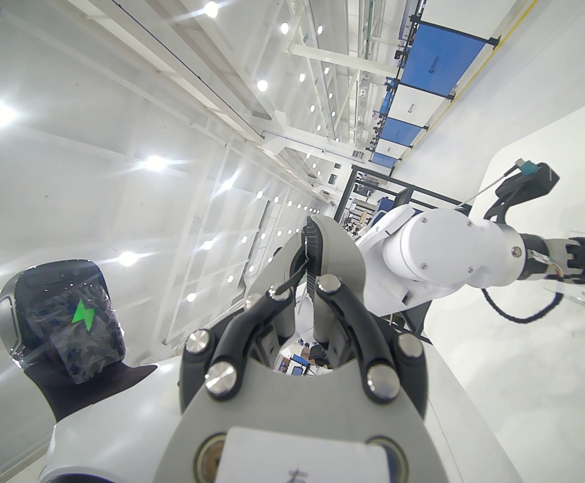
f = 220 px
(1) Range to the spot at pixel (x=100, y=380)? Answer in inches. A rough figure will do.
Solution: 13
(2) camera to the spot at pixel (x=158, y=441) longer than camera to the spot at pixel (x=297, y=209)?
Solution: No
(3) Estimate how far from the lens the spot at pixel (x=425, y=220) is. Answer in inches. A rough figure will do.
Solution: 9
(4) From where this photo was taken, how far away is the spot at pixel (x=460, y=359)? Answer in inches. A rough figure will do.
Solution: 19
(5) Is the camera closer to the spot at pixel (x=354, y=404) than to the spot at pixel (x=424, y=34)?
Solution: Yes
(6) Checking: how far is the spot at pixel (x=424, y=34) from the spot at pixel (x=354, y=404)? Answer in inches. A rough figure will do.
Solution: 183
